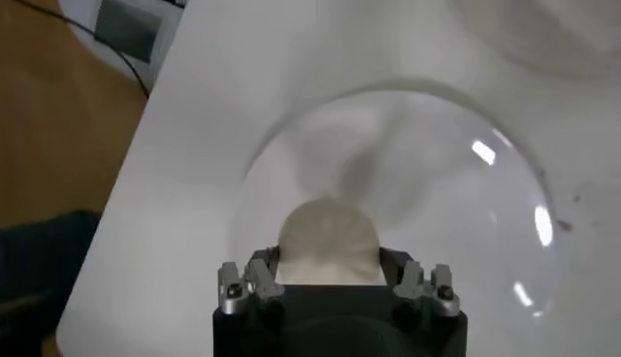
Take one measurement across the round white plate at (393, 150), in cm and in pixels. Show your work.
Physical span: about 30.6 cm
Opposite edges: (262, 150), (553, 265)
Span in the image = sqrt((553 - 262)^2 + (265 - 150)^2) = 313 px
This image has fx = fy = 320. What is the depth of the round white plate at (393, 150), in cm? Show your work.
Depth = focal length * physical span / span in the image = 320 * 30.6 / 313 = 31.3 cm
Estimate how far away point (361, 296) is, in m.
0.159
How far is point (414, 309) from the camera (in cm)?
14.9
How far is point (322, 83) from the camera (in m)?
0.324
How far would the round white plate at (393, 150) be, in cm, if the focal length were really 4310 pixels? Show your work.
Depth = focal length * physical span / span in the image = 4310 * 30.6 / 313 = 421.4 cm
